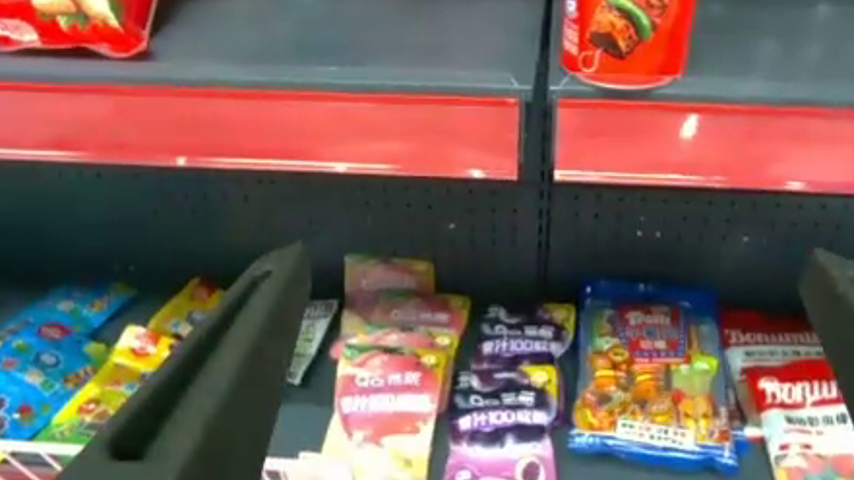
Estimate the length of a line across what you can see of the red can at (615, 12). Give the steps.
True size: about 6.0 cm
Edges: (565, 11), (691, 14)
Size in pixels = sqrt((691 - 565)^2 + (14 - 11)^2) = 126 px
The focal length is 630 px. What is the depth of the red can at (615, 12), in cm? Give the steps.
Distance from the camera = focal length * true size / size in pixels = 630 * 6.0 / 126 = 30.0 cm
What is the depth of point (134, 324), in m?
0.752
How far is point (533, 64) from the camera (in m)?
0.325
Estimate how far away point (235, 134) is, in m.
0.317
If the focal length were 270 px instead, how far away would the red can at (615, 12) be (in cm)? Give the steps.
Distance from the camera = focal length * true size / size in pixels = 270 * 6.0 / 126 = 12.9 cm
